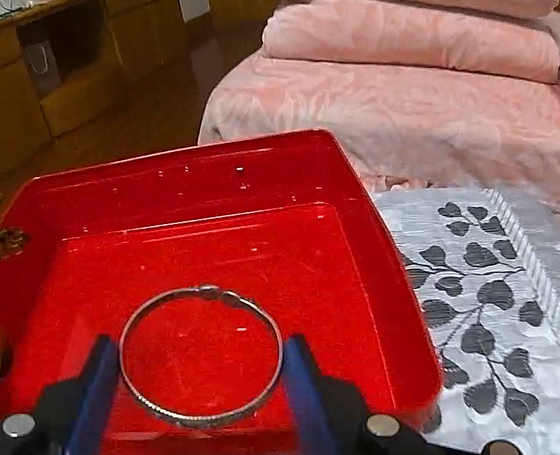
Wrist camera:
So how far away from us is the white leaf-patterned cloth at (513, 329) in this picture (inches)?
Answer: approx. 9 inches
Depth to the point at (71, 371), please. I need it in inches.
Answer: approx. 9 inches
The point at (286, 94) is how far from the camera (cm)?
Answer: approx. 71 centimetres
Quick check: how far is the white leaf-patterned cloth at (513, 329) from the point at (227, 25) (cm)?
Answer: approx. 374 centimetres
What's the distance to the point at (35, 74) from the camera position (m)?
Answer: approx. 1.55 metres
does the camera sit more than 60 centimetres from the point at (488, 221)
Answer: no
